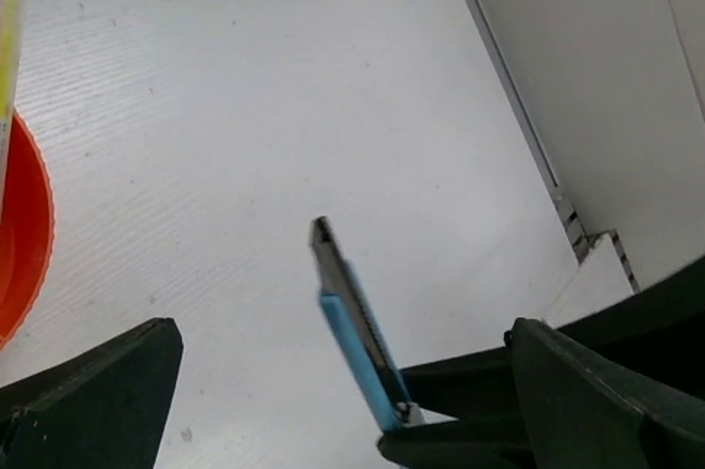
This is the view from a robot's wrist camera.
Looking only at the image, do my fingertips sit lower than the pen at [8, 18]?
yes

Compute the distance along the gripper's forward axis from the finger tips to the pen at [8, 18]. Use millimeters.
110 millimeters

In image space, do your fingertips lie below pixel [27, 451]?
no

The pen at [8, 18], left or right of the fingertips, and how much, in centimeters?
left: 11.9 centimeters

